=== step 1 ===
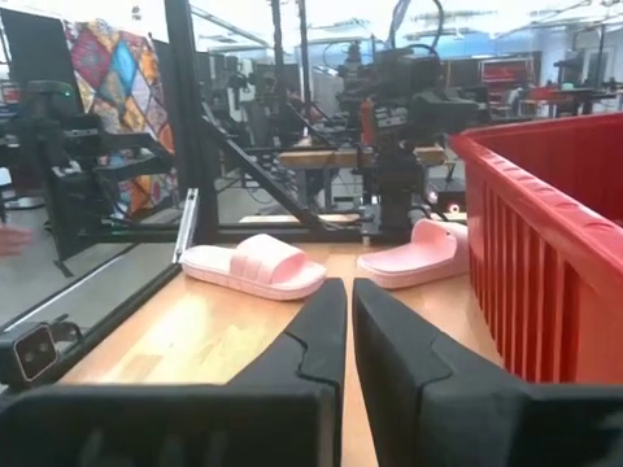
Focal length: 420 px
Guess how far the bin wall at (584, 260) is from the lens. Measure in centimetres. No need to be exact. ~15cm.
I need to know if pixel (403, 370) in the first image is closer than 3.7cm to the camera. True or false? False.
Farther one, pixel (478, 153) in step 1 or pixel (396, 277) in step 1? Pixel (396, 277) in step 1.
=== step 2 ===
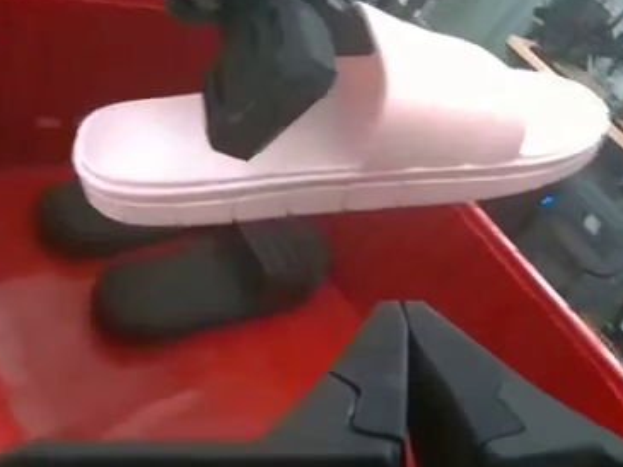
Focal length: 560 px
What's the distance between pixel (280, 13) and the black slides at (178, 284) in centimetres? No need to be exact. ~38cm.
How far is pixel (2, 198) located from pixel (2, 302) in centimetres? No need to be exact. ~12cm.
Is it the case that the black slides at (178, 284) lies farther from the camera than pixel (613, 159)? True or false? False.
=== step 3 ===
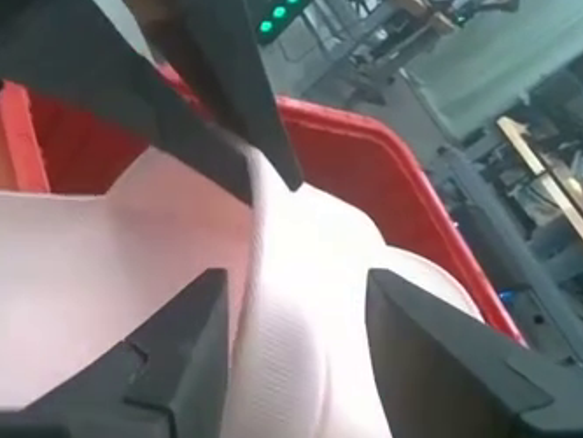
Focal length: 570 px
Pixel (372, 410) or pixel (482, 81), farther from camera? Pixel (482, 81).
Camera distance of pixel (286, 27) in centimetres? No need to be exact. ~358cm.
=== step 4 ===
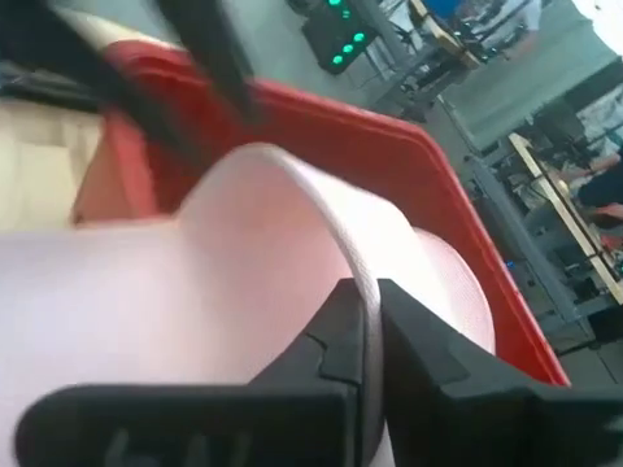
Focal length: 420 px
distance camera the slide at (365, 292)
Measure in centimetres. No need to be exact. ~9cm.
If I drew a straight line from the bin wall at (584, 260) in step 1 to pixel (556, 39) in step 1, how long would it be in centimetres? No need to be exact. ~577cm.
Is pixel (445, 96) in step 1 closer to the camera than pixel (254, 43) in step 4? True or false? True.
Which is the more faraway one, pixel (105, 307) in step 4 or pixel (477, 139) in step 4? Pixel (477, 139) in step 4.
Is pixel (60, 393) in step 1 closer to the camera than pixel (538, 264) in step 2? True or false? True.
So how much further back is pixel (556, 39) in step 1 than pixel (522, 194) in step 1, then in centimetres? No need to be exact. ~451cm.
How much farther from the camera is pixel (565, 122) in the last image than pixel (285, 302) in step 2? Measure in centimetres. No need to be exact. 276cm.
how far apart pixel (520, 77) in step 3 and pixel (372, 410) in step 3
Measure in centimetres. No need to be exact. ~530cm.
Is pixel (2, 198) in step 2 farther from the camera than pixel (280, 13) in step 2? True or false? True.
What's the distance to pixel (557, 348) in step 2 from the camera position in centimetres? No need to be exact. ~48cm.
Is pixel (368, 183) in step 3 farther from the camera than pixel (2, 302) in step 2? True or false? True.
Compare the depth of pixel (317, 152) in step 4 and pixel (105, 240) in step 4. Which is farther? Pixel (317, 152) in step 4.
